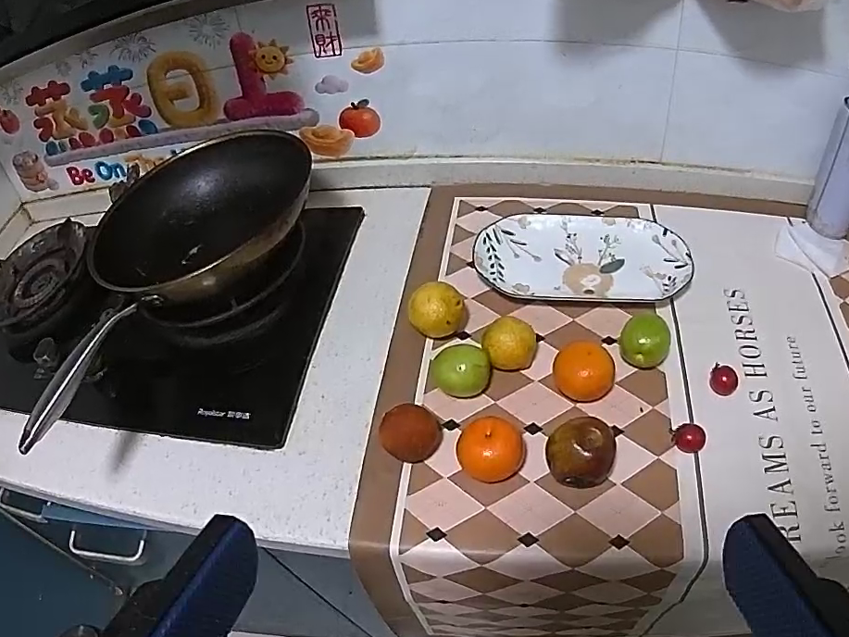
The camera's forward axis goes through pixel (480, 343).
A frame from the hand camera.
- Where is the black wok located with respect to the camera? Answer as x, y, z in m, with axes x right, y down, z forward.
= (-0.411, -0.175, 0.705)
